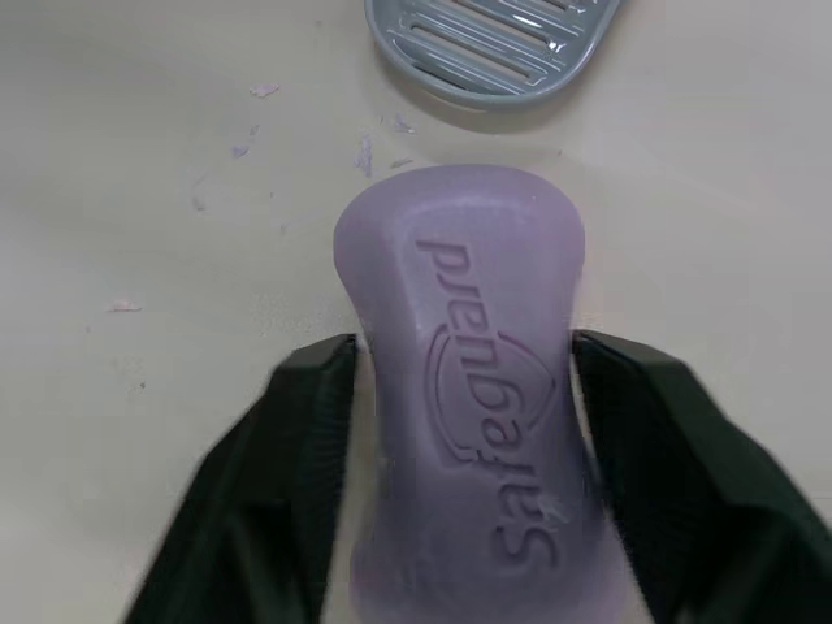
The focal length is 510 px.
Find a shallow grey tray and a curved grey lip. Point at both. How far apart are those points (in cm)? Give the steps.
Shallow grey tray: at (489, 55), depth ≈ 11.8 cm
Curved grey lip: at (458, 96), depth ≈ 11.2 cm
Offset across the image ≈ 1.5 cm
Depth offset = 11.8 - 11.2 = 0.6 cm
Total distance = √(offset across the image² + depth offset²) = √(1.5² + 0.6²) = 1.6 cm
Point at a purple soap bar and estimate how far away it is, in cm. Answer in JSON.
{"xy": [460, 259], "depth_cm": 8.9}
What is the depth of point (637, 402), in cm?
7.2
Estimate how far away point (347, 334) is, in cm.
9.9
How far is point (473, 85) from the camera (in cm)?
11.4
